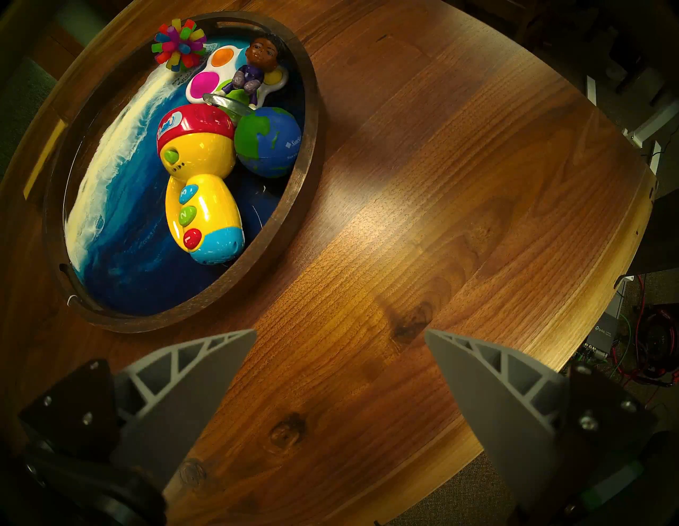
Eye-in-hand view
1. Estimate depth: the spot at pixel (167, 58). Answer in centimetres. Leave out the unit.
26.8
2. Tell me if the spot at pixel (206, 456) is beyond 10 centimetres from the camera. (yes/no)
Yes.
3. Quick one: depth of the spot at pixel (299, 185) (centimetres)? Leave out the unit.
22.8
4. I want to know how far the spot at pixel (324, 390) is from the camera. Answer in centimetres. Leave out the unit.
24.8
